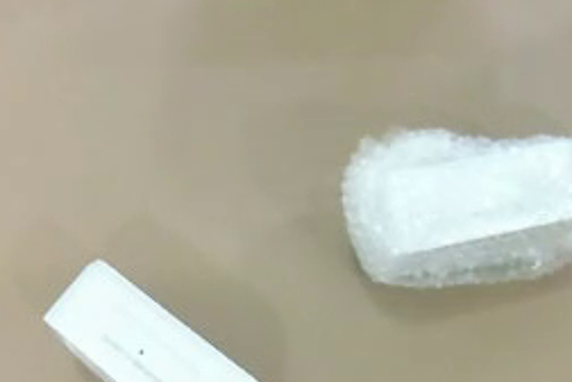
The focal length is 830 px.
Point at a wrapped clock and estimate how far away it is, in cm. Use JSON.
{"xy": [470, 210], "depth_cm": 46.2}
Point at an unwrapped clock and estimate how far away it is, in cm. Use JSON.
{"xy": [160, 367], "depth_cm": 41.7}
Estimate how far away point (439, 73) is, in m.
0.622
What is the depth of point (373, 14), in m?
0.653
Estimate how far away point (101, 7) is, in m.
0.653
